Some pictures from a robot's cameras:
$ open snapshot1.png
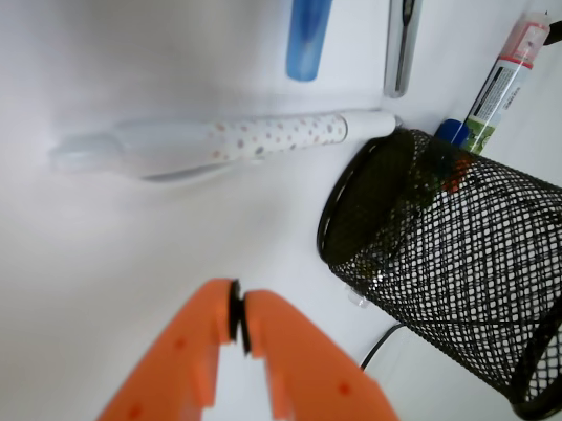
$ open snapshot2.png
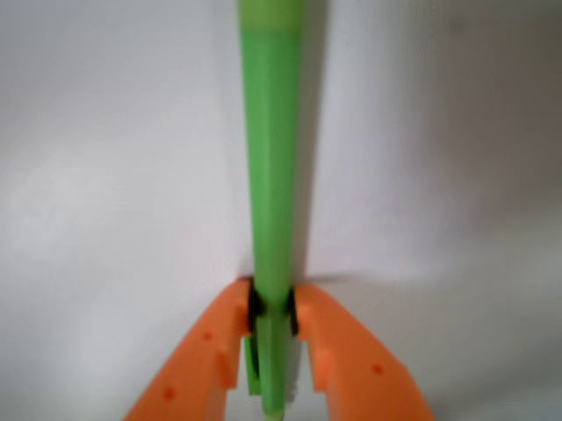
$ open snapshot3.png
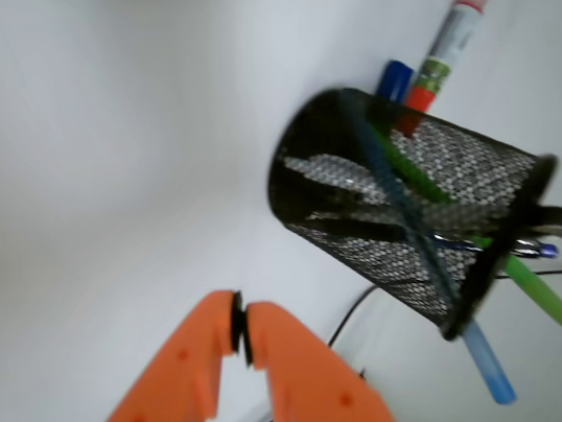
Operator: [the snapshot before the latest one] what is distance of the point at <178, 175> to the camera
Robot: 10.6 cm
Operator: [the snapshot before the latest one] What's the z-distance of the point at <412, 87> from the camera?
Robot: 8.7 cm
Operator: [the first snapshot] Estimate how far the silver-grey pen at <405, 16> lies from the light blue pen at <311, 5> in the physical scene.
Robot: 5.8 cm
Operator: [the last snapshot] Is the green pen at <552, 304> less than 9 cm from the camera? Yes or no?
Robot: no
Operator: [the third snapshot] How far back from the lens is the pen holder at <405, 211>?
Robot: 15.8 cm
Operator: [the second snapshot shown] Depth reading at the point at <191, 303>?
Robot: 14.1 cm
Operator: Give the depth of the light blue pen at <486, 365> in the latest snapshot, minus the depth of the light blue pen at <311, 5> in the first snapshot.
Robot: 4.1 cm
